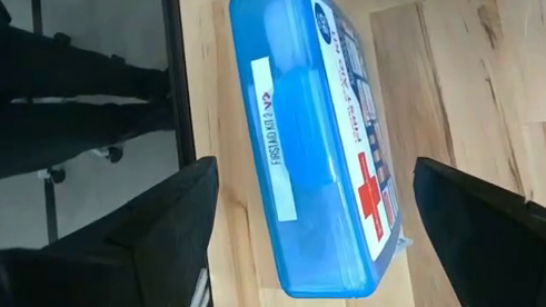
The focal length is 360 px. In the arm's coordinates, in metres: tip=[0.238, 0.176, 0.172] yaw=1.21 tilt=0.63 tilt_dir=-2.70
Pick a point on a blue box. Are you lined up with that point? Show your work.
Blue box: pixel (326, 179)
Where the gripper would land if lowered straight down: (413, 147)
Gap right in the picture ≈ -0.016 m
Gap up in the picture ≈ -0.009 m
Picture right, in the arm's axes = (cos(yaw), sin(yaw)) = (cos(1.21), sin(1.21)) = (0.353, 0.936)
Picture up, in the arm's axes = (-sin(yaw), cos(yaw)) = (-0.936, 0.353)
Move = gap right × picture right + gap up × picture up = -0.016 × (0.353, 0.936) + (-0.009) × (-0.936, 0.353) = (0.003, -0.018) m
Goal = tip + move = (0.238, 0.176) + (0.003, -0.018) = (0.241, 0.158) m
Length of the move = √(0.003² + (-0.018)²) = 0.018 m
Lined up (within 0.02 m)? 0.018 < 0.02, so yes
